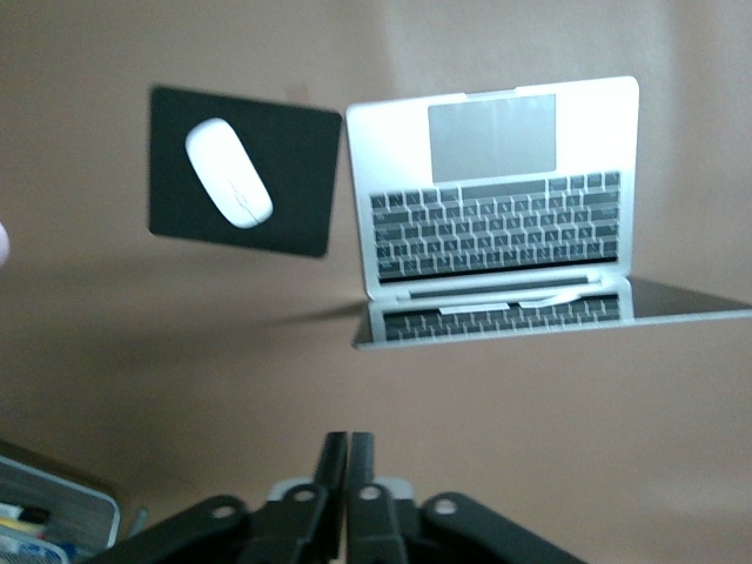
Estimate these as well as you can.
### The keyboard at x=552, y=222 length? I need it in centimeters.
27.1 centimeters.

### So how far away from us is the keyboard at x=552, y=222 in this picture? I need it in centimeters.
50.4 centimeters.

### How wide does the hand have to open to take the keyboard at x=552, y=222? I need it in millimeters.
97 millimeters.

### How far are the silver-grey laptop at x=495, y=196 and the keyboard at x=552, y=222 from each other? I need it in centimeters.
7.2 centimeters.

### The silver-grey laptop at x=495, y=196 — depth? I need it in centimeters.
49.7 centimeters.

